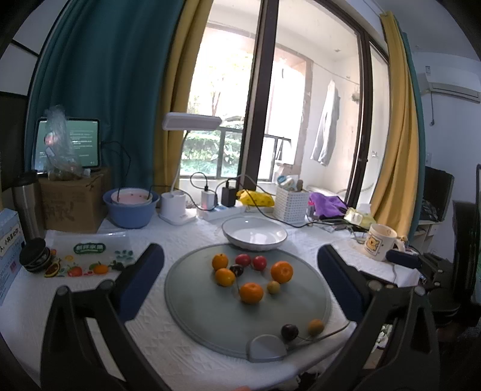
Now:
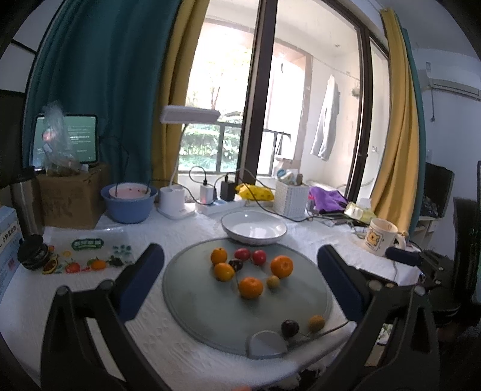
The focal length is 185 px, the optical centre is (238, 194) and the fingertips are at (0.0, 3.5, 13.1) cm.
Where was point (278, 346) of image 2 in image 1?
[278, 349]
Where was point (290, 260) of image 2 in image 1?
[290, 266]
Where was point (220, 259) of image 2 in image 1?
[221, 264]
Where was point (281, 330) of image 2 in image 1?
[281, 333]
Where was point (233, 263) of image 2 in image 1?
[234, 269]
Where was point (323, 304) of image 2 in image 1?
[322, 308]
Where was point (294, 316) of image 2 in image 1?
[294, 320]
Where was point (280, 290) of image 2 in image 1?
[281, 295]
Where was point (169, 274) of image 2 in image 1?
[171, 278]
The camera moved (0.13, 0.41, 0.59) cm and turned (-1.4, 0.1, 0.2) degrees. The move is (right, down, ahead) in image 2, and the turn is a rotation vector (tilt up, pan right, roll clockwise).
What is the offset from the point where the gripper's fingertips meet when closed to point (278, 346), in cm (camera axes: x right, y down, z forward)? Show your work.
Match in image 1: (278, 349)
Lens distortion: too large to triangulate
Estimated depth: about 17.5 cm
Right of the camera: about 5.1 cm
Down from the camera: about 19.7 cm
From the fingertips = (right, down, depth) - fingertips = (5.1, 19.7, 17.5) - (0.0, 3.5, 13.1) = (5.1, 16.2, 4.4) cm
Between the fingers? no
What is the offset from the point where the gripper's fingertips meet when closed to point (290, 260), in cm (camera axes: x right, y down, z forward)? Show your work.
Match in image 1: (290, 266)
Lens distortion: small
Without the rotation = (290, 266) rotated by (1.4, -0.1, -0.2) degrees = (289, 261)
Disparity in x = 289 - 290 = -1 px, too small to triangulate
Estimated depth: about 32.8 cm
Right of the camera: about 9.8 cm
Down from the camera: about 12.7 cm
From the fingertips = (right, down, depth) - fingertips = (9.8, 12.7, 32.8) - (0.0, 3.5, 13.1) = (9.8, 9.2, 19.7) cm
Between the fingers? no
